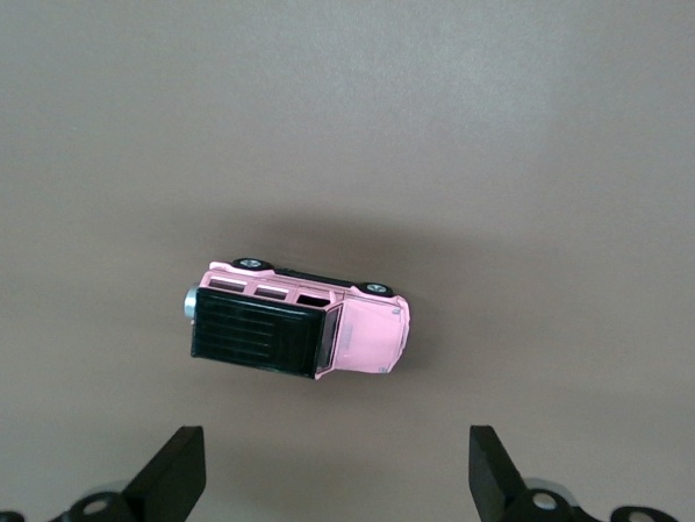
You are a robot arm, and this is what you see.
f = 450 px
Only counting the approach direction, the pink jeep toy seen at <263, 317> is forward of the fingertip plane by 83 millimetres.
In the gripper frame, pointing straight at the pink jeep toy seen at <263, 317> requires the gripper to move up.
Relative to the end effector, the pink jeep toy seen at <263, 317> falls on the left.
